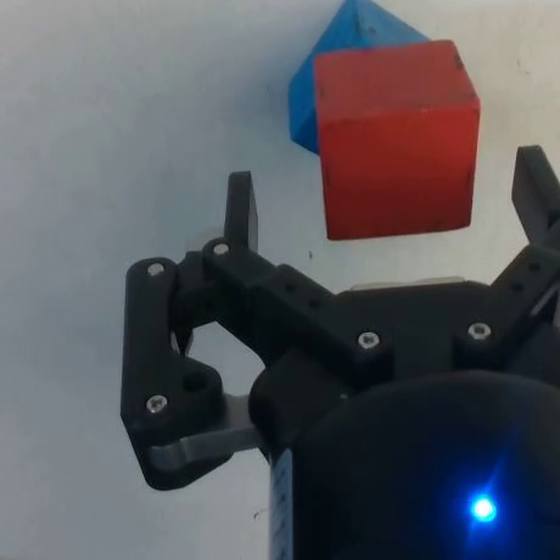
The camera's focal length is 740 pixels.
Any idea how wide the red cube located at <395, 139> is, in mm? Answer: 48 mm
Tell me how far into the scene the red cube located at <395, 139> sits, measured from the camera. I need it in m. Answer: 0.224 m
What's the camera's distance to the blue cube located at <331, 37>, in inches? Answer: 11.6 in
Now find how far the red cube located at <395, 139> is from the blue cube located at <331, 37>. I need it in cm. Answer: 9.0 cm
